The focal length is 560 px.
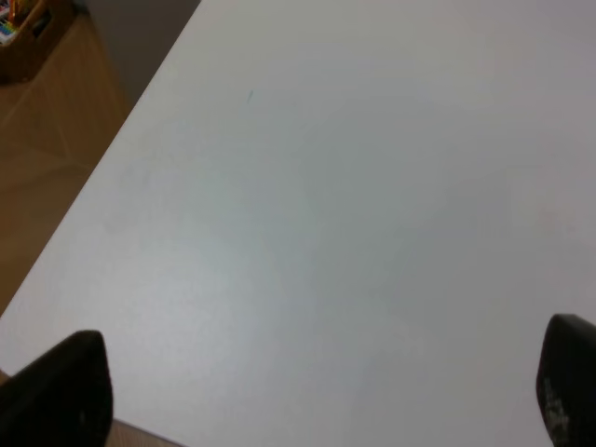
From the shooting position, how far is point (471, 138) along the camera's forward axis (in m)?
0.432

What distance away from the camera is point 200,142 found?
0.426 meters

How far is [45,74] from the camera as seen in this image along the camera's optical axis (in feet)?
4.959

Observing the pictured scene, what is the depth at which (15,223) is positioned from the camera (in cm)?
129.0

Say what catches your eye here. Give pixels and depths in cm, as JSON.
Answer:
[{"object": "wooden box", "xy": [28, 37], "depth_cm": 148.9}]

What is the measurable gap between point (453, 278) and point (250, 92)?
0.212 m

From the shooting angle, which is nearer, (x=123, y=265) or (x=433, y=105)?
(x=123, y=265)

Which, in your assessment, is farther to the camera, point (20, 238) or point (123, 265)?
point (20, 238)

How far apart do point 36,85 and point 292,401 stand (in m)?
1.417

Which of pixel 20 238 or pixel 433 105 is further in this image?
pixel 20 238

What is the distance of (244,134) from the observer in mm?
430

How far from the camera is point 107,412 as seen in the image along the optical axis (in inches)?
4.23

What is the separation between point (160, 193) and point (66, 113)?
1.180 meters

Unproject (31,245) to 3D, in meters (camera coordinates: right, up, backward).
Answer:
(-0.586, -0.054, -1.262)

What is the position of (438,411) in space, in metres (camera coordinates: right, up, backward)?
(0.083, -0.111, -0.335)

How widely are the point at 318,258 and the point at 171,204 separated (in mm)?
111

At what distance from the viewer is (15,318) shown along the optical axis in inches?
14.12

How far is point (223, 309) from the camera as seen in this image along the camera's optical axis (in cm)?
36.2
